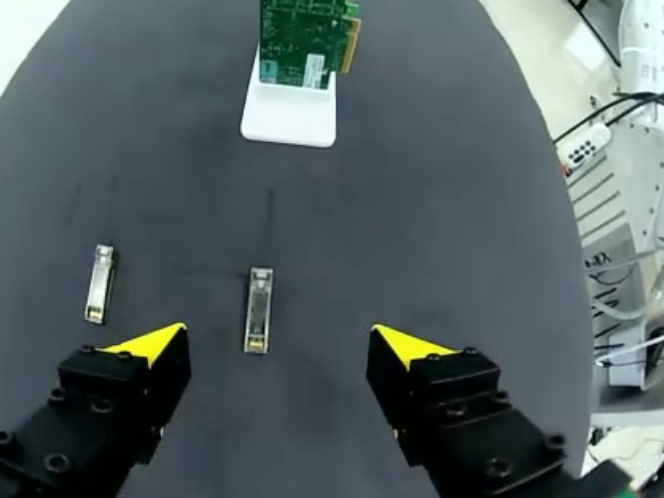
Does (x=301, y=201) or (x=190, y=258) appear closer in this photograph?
(x=190, y=258)

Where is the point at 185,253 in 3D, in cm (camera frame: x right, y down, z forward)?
(-10.3, 0.5, 22.3)

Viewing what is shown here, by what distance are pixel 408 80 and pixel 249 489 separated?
39.7 centimetres

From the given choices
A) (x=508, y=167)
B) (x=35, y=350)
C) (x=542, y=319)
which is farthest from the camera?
(x=508, y=167)

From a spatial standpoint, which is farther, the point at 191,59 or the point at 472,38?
the point at 472,38

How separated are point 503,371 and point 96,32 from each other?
0.57 meters

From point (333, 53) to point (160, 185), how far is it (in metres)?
0.17

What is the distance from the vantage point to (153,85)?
0.26m

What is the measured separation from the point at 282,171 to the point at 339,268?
8.9 cm

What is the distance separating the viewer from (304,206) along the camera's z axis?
0.25 metres

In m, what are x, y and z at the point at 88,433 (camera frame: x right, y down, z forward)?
(-0.049, 0.042, 0.049)

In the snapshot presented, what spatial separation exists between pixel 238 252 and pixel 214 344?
2.66 inches

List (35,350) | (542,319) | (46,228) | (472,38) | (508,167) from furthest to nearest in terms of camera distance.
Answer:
(472,38) → (508,167) → (542,319) → (46,228) → (35,350)

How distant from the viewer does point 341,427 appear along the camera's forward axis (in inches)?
8.17

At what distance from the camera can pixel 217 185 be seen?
24.4 centimetres

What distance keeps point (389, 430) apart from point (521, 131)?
342mm

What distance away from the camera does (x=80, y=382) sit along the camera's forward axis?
0.06 m

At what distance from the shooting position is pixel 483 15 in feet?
1.39

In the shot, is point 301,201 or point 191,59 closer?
point 301,201

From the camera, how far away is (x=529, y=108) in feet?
1.16

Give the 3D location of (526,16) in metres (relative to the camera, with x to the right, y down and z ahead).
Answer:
(1.872, -1.978, 2.112)

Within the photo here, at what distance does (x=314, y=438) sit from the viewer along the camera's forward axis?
202 millimetres

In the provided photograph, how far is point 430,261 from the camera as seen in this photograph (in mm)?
258
